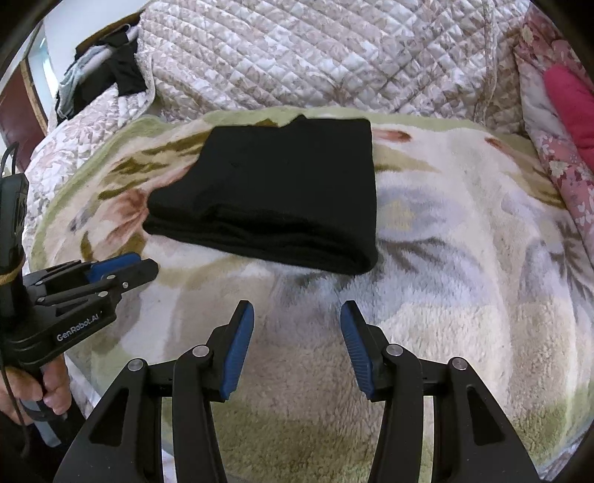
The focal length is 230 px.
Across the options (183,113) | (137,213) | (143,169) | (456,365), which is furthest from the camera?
(183,113)

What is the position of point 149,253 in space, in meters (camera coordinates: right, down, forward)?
(-0.138, 0.004, 0.185)

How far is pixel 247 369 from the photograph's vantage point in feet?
0.37

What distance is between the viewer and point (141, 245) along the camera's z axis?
7.62 inches

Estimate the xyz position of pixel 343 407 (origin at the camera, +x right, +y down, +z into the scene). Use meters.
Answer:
(0.024, 0.080, 0.094)

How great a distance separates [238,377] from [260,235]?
0.10 meters

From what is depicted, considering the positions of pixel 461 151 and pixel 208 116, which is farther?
pixel 208 116

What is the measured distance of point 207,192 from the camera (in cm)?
16.6

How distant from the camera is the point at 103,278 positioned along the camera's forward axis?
113mm

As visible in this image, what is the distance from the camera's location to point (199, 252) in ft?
0.57

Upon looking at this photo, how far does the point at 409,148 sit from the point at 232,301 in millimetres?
251

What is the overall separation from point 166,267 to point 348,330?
151mm

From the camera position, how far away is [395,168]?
20.1 centimetres

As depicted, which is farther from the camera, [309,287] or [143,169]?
[143,169]

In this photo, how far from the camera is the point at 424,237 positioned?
0.15 meters

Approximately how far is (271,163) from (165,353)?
170 mm

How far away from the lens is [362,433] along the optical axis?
0.08 m

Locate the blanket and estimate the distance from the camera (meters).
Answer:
[464,260], 0.133 meters
